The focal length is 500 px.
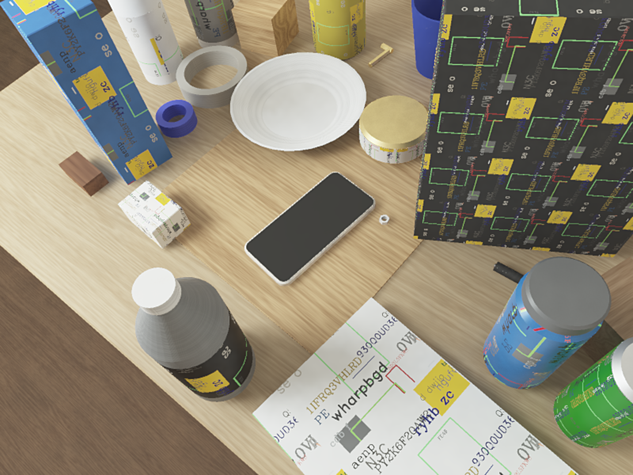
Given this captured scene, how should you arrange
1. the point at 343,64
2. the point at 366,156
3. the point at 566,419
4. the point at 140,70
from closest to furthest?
1. the point at 566,419
2. the point at 366,156
3. the point at 343,64
4. the point at 140,70

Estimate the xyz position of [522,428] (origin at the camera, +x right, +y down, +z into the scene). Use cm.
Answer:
(17.4, 16.1, 42.4)

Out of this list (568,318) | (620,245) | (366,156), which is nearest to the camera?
(568,318)

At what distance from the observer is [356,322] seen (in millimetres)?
487

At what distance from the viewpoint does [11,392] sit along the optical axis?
3.757ft

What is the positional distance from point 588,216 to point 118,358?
3.417ft

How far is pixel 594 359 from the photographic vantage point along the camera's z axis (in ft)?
1.51

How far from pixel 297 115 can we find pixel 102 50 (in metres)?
0.24

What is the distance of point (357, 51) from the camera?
696 millimetres

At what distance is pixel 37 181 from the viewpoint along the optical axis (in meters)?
0.64

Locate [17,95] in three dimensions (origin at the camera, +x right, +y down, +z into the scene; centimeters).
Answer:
(-43.5, -20.7, 73.1)

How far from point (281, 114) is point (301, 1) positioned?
9.75 inches

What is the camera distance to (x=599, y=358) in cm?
45.2

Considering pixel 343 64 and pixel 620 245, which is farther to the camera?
pixel 343 64

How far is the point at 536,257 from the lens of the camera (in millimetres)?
522

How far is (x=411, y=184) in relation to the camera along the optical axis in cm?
58.2

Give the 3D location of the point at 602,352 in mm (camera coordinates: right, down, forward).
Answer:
(253, 102, 444)

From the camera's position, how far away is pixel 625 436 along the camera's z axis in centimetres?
37.6

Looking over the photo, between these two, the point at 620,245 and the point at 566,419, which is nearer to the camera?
the point at 566,419

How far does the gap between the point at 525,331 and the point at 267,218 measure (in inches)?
12.23

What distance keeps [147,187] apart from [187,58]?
233 mm

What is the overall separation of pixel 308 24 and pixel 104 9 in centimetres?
147.7

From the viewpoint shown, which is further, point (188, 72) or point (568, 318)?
point (188, 72)
